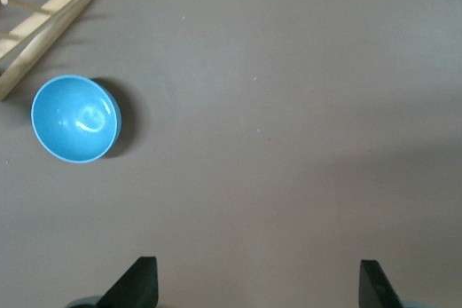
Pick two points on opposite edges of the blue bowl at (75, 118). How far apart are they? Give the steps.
Physical size ≈ 13.6 cm
Opposite edges: (42, 86), (107, 151)
Size in the image = √((107 − 42)² + (151 − 86)²) = 92 px
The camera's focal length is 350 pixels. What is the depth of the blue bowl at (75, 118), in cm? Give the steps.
Distance from the camera = focal length × physical size ÷ size in the image = 350 × 13.6 ÷ 92 = 51.7 cm
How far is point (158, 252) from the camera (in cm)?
61.9
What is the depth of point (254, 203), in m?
0.60
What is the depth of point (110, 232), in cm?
61.4
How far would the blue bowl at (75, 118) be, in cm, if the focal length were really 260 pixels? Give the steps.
Distance from the camera = focal length × physical size ÷ size in the image = 260 × 13.6 ÷ 92 = 38.4 cm
